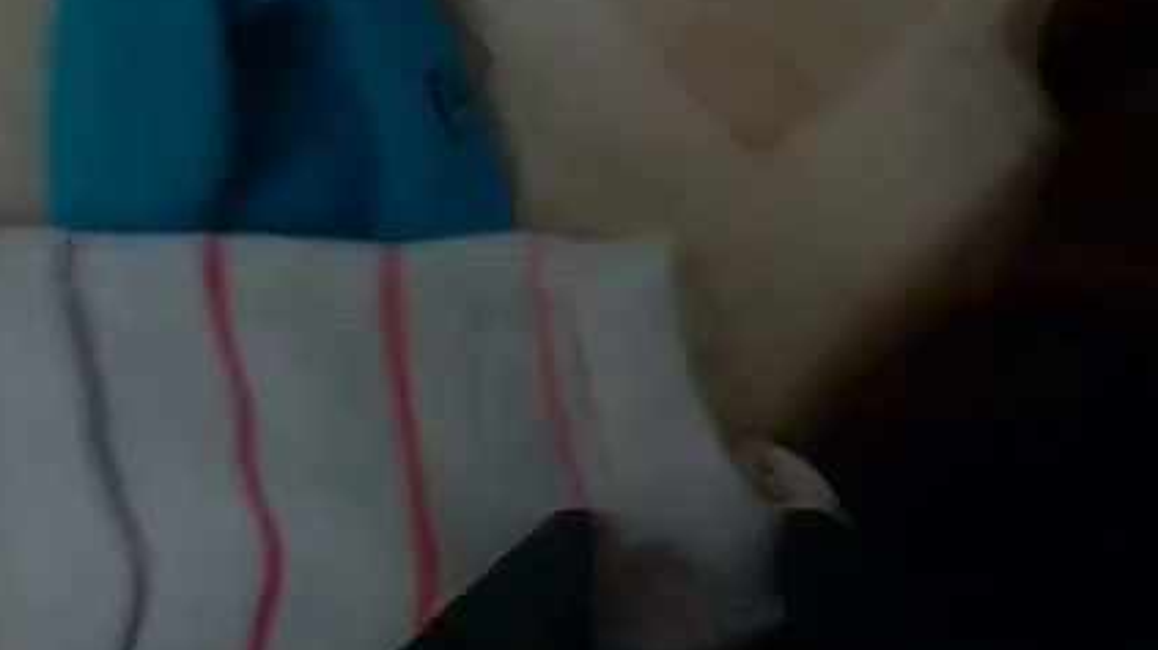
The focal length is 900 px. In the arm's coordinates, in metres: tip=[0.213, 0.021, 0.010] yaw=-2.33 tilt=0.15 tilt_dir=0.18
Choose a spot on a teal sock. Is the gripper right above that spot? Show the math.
Teal sock: at (270, 83)
Where the gripper would land: (691, 542)
Offset right in the picture ≈ -0.050 m
Offset up in the picture ≈ 0.054 m
Picture right, in the arm's axes = (cos(yaw), sin(yaw)) = (cos(-2.33), sin(-2.33)) = (-0.688, -0.725)
Picture up, in the arm's axes = (-sin(yaw), cos(yaw)) = (0.725, -0.688)
Move = offset right · picture right + offset up · picture up = -0.050 · (-0.688, -0.725) + 0.054 · (0.725, -0.688) = (0.074, -0.001) m
Target = tip + move = (0.213, 0.021) + (0.074, -0.001) = (0.287, 0.020) m
Length of the move = √(0.074² + (-0.001)²) = 0.074 m
Lined up (within 0.02 m)? 0.074 ≥ 0.02, so no
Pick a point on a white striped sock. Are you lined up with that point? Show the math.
White striped sock: at (679, 591)
Where the gripper would land: (691, 542)
Offset right in the picture ≈ -0.001 m
Offset up in the picture ≈ -0.004 m
Picture right, in the arm's axes = (cos(yaw), sin(yaw)) = (cos(-2.33), sin(-2.33)) = (-0.688, -0.725)
Picture up, in the arm's axes = (-sin(yaw), cos(yaw)) = (0.725, -0.688)
Move = offset right · picture right + offset up · picture up = -0.001 · (-0.688, -0.725) + (-0.004) · (0.725, -0.688) = (-0.002, 0.003) m
Target = tip + move = (0.213, 0.021) + (-0.002, 0.003) = (0.211, 0.024) m
Length of the move = √((-0.002)² + 0.003²) = 0.004 m
Lined up (within 0.02 m)? 0.004 < 0.02, so yes
